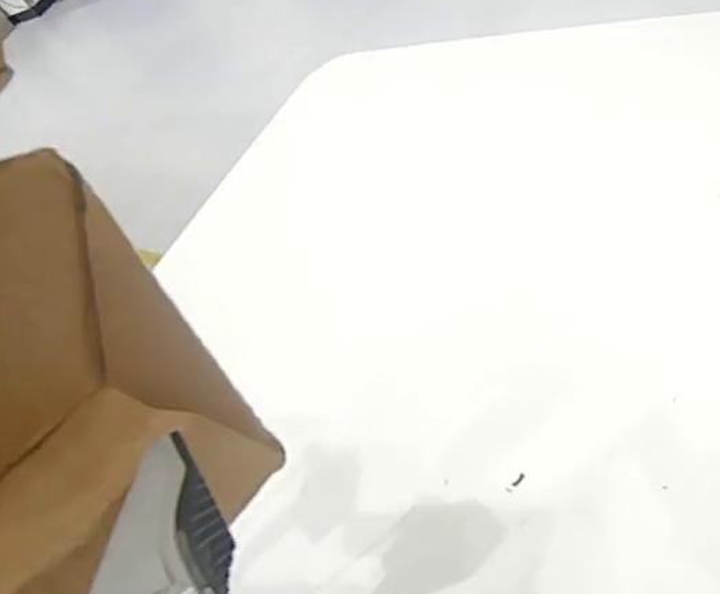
> How far does the camera sit from point (377, 225) (mm)?
539 mm
> What is the depth value of point (561, 499) (mm)?
307 mm
> What's the depth of point (365, 506) in this frame (mm)?
374 mm
> What depth would a depth sensor at the camera report for point (465, 178) (mm)?
516 mm
